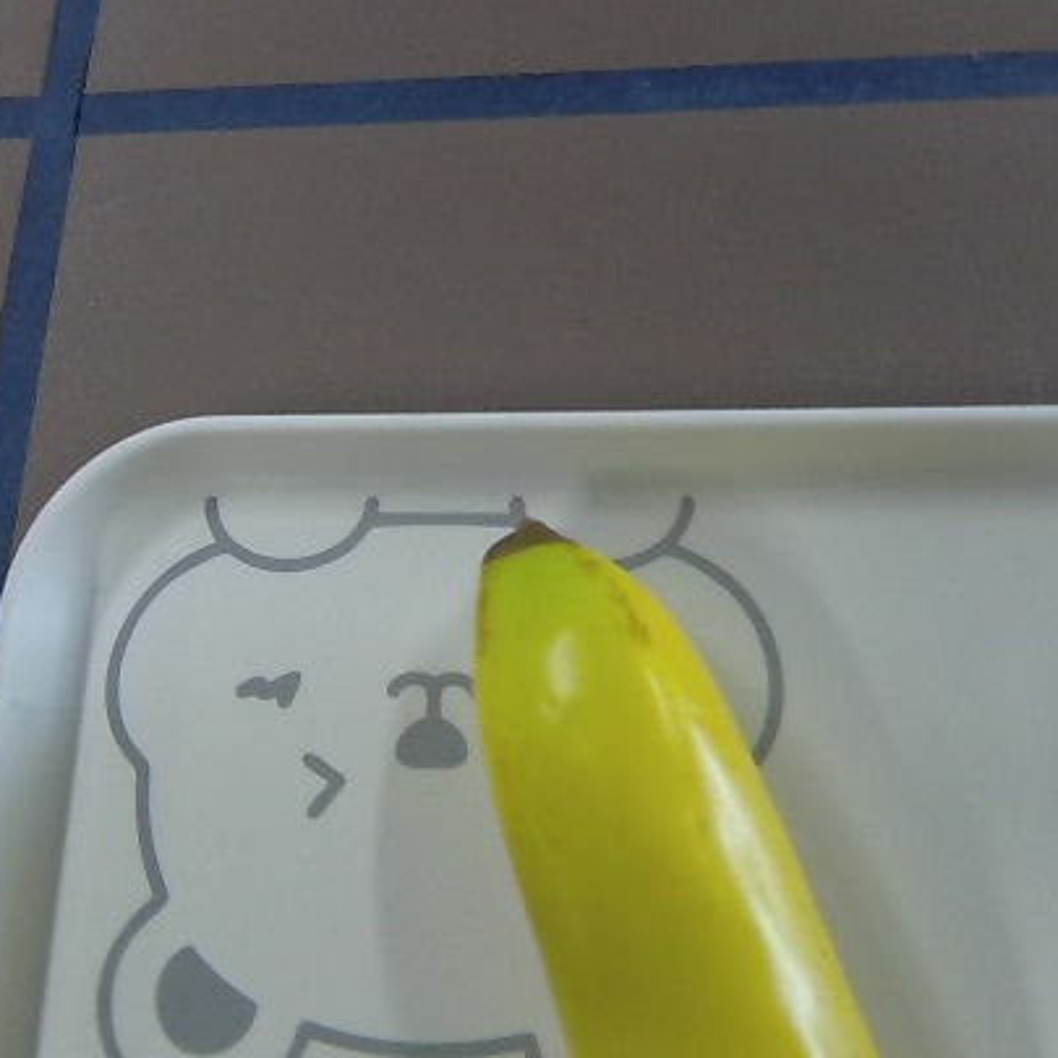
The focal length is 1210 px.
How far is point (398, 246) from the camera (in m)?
0.23
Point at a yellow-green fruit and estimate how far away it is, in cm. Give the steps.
Location: (685, 946)
Opposite edges: (513, 866), (755, 768)
Size in the image = √((755 - 513)² + (866 - 768)²) = 261 px
Physical size ≈ 3.6 cm
Depth = focal length × physical size / size in the image = 1210 × 3.6 / 261 = 16.7 cm
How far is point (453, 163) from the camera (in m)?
0.23
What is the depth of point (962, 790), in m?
0.19
